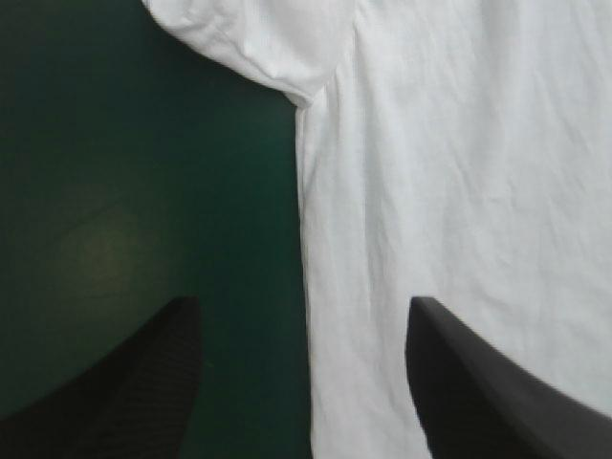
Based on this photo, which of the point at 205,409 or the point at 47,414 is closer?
the point at 47,414

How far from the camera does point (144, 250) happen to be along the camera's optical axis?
21.8 centimetres

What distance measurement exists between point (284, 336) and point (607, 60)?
0.19m

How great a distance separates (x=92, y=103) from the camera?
0.21 m

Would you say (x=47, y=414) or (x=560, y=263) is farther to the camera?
(x=560, y=263)

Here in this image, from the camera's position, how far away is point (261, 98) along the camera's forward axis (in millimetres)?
207

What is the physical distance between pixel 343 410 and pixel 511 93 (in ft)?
0.54

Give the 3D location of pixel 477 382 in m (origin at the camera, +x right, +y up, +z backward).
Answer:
(0.029, -0.029, -0.079)

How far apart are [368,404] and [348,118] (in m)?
0.13

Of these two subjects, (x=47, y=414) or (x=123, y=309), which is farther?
(x=123, y=309)

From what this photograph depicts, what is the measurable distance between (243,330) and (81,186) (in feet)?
0.32

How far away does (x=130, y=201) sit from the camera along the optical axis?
214mm

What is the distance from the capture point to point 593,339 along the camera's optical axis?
21.9 cm

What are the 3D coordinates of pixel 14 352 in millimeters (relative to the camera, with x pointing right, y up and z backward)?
(-136, -69, -226)

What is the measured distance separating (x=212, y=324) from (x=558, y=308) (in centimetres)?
15.9

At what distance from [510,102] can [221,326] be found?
0.16m

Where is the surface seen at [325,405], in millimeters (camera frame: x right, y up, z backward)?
(11, -95, -226)

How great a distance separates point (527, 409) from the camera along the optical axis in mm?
71

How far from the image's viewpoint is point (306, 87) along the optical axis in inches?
8.01

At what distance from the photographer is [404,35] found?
7.91 inches

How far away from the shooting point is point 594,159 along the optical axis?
0.681 feet
